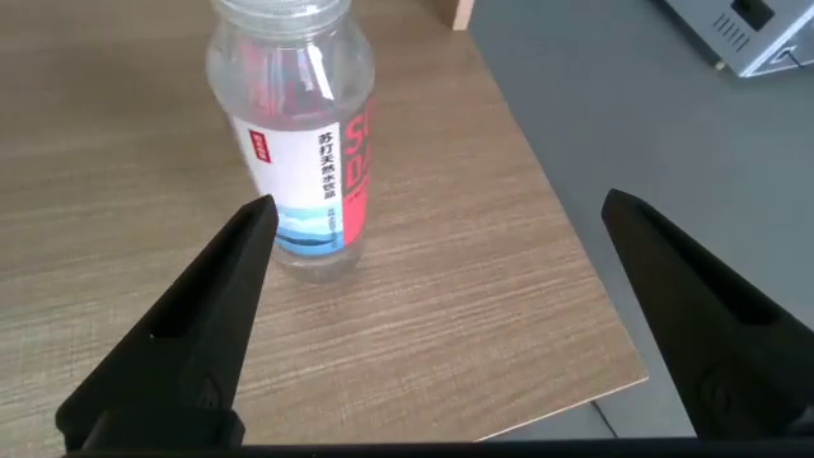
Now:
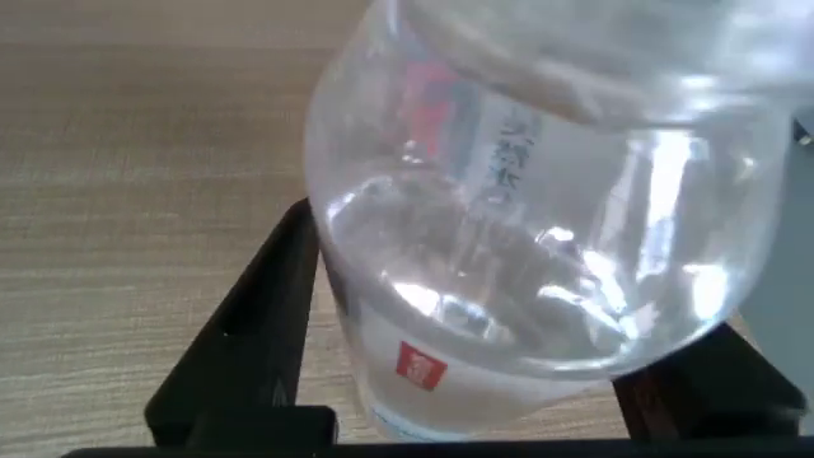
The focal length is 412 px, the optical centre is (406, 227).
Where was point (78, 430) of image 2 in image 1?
[96, 291]
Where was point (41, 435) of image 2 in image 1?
[74, 295]
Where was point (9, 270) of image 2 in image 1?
[27, 209]
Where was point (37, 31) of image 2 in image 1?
out of view
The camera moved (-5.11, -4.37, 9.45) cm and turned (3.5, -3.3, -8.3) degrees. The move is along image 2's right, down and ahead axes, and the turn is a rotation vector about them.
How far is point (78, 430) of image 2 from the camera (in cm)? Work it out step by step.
Match in image 1: (96, 291)
Lens distortion: small
Corrected for the turn = (96, 291) rotated by (-3.5, 3.3, 8.3) degrees = (122, 271)
Parallax in y = 271 − 430 = -159 px
Pixels from centre = 271 − 227 = 44 px
Depth = (focal length × move down − pixels from centre × move ahead) / parallax = (412 × (-4.37) − 44 × 9.45) / (-159) = (-1800.44 − 415.8) / (-159) = -2216.24 / (-159) = 13.9 cm
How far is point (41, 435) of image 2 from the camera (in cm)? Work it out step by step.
Match in image 1: (74, 295)
Lens distortion: small
Corrected for the turn = (74, 295) rotated by (-3.5, 3.3, 8.3) degrees = (101, 272)
Parallax in y = 272 − 435 = -163 px
Pixels from centre = 272 − 227 = 45 px
Depth = (focal length × move down − pixels from centre × move ahead) / parallax = (412 × (-4.37) − 45 × 9.45) / (-163) = (-1800.44 − 425.25) / (-163) = -2225.69 / (-163) = 13.7 cm
